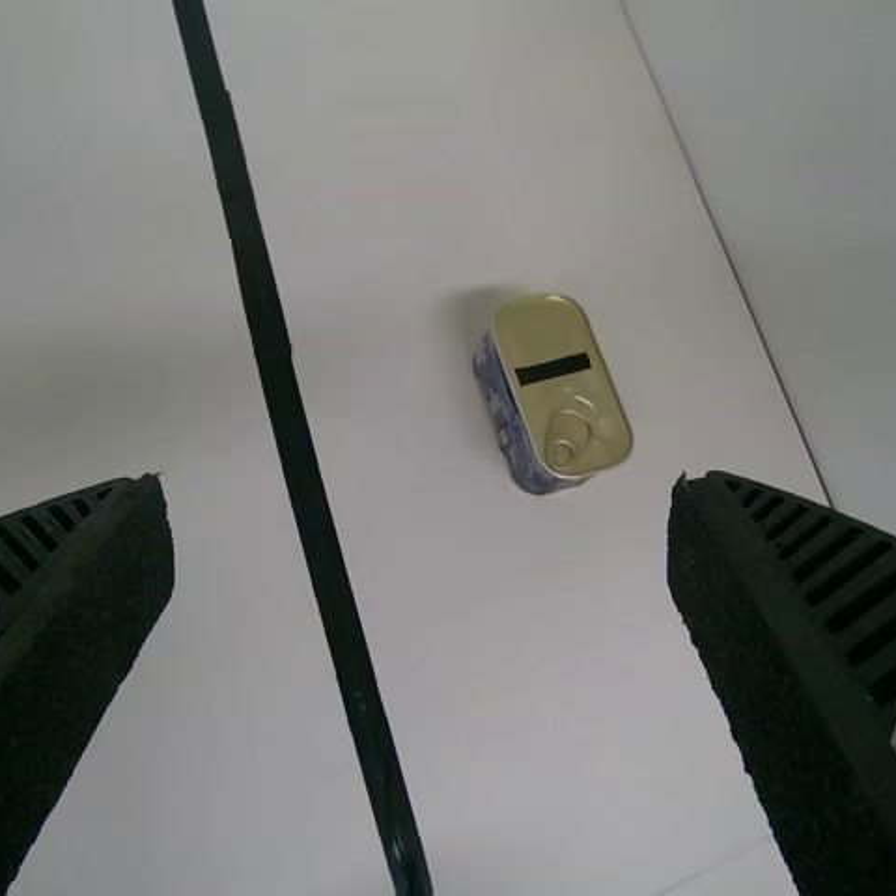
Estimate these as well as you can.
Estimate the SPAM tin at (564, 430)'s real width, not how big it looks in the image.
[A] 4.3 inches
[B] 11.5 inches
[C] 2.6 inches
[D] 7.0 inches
[C] 2.6 inches

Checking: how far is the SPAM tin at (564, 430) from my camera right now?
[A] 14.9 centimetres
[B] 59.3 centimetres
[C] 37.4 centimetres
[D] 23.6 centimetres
[C] 37.4 centimetres

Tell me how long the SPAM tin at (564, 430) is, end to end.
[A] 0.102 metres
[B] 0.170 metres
[A] 0.102 metres

